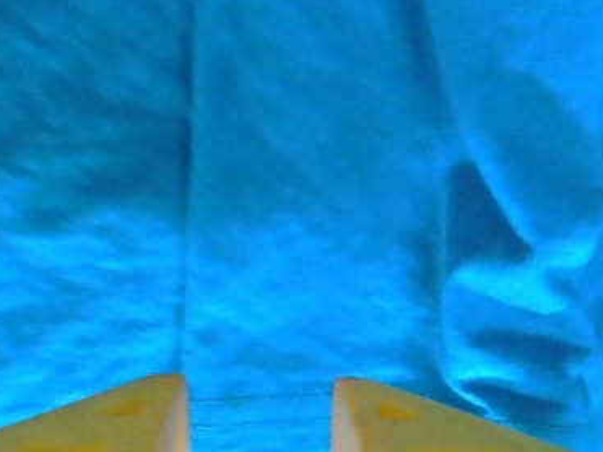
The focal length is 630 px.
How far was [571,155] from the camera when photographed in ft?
0.52

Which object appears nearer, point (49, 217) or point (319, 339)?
point (49, 217)

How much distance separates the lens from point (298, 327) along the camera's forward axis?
0.544ft

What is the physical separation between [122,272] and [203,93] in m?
0.05

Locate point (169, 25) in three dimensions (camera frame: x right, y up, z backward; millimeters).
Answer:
(-31, 47, -143)

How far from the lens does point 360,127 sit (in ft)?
0.52

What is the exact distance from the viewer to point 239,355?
16.4cm

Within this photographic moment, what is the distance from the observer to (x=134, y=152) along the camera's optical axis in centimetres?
14.8

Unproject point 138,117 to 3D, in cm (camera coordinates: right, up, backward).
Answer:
(-3.9, 2.6, -14.6)

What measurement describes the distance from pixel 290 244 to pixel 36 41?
0.08 m

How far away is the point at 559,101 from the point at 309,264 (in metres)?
0.07

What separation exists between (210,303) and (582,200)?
0.09 m

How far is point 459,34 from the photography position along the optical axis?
15.7 cm

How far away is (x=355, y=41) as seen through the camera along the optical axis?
154 millimetres

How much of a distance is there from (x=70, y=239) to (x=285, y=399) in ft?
0.23

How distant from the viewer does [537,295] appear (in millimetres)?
158

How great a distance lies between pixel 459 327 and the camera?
16.1 cm

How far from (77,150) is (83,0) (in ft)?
0.11

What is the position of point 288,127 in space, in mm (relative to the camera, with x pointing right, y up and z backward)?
(-3, 24, -155)

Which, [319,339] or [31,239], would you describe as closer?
[31,239]
